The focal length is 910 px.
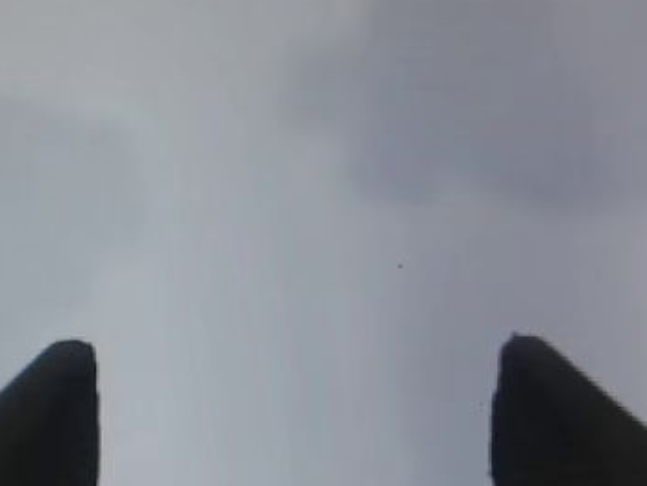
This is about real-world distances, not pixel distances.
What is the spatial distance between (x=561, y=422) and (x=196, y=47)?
0.194m

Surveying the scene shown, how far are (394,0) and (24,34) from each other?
110 millimetres

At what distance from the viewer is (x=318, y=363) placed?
0.874ft

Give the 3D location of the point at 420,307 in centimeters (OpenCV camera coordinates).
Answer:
(2.8, 1.9, 26.8)

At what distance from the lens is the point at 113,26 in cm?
26.3

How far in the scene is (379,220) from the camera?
0.878 ft

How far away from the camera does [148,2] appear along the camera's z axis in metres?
0.264

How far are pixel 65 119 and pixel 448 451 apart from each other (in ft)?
0.481

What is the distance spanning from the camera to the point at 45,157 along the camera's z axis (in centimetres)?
26.2

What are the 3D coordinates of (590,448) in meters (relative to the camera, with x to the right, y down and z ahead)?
(0.026, 0.020, 0.093)

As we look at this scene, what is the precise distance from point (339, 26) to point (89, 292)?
0.107 metres

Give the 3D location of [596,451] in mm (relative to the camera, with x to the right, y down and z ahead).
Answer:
(26, 20, 92)

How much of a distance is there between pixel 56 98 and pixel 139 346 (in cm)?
7.7

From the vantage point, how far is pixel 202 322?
265 mm

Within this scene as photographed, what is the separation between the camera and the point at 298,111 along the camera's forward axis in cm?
26.6

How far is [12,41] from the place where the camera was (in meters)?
0.261

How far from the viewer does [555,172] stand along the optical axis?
0.270 m

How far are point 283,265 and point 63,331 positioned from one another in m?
0.066
